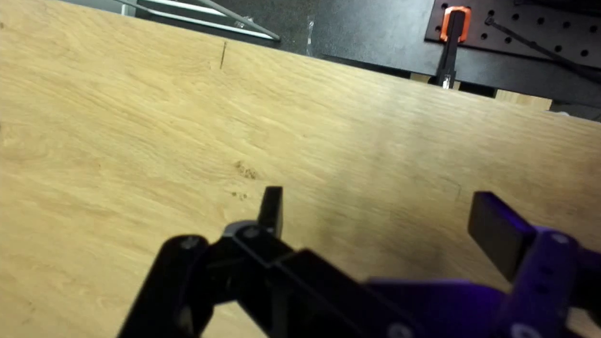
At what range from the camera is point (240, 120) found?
0.336m

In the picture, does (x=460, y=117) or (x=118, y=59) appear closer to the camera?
(x=460, y=117)

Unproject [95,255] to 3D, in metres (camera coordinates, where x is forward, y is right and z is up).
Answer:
(0.416, -0.241, -0.102)

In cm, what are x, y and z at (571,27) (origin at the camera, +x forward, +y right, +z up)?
(38.4, 29.7, 15.5)

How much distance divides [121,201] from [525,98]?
48.1 centimetres

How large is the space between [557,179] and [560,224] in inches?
1.41

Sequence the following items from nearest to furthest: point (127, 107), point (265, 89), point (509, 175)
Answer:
1. point (509, 175)
2. point (265, 89)
3. point (127, 107)

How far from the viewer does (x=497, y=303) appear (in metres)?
0.088

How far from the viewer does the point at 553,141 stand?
0.874 feet

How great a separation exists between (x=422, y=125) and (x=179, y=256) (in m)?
0.240

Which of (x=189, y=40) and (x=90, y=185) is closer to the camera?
(x=189, y=40)

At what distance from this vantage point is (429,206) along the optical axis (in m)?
0.298

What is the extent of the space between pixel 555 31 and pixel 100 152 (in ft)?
1.708

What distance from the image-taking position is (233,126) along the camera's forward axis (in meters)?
0.339

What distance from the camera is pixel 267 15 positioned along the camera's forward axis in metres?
1.306

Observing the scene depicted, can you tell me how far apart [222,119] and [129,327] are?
0.278 metres

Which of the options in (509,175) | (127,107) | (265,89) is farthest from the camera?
(127,107)

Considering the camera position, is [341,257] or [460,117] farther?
[341,257]

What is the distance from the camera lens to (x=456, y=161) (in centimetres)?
28.7

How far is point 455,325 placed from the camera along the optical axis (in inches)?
3.18

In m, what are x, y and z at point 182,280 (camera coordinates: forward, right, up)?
(0.092, -0.031, -0.029)

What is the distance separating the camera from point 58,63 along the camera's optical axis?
0.386m

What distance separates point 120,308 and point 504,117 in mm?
449
